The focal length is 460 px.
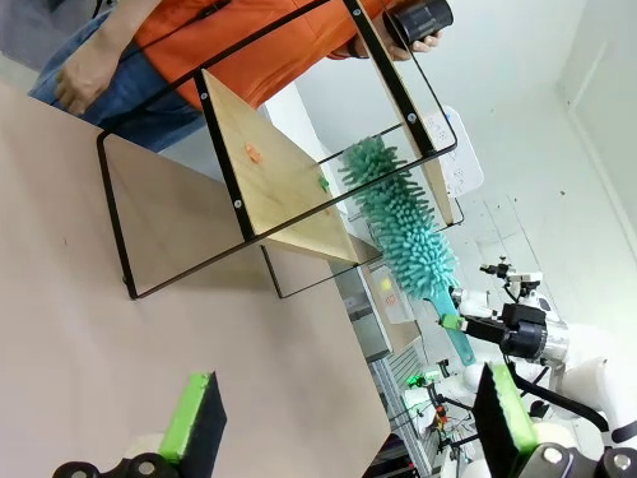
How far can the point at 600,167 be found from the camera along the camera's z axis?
3336mm

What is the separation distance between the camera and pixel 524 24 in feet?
7.94

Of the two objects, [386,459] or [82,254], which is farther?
[386,459]

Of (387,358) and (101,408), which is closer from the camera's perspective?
(101,408)

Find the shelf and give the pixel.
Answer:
[269,173]

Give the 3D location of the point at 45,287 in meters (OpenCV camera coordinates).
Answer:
(-0.239, 0.041, 0.353)

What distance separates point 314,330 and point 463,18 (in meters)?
2.09

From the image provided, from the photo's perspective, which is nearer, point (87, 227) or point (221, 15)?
point (87, 227)

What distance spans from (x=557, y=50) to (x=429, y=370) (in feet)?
7.84

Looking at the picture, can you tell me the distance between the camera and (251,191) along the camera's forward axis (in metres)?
0.46

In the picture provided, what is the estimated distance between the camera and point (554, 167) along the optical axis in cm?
356.9

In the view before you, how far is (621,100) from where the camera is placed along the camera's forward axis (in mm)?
2509

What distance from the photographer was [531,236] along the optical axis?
3.59 m

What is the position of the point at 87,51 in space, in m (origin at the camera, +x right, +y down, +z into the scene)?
(-0.332, -0.269, 0.567)

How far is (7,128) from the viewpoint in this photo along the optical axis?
36.5cm

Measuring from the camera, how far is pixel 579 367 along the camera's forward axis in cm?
69.0

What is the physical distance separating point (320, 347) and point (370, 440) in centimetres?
24.8

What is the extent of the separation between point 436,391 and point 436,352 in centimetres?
153.9
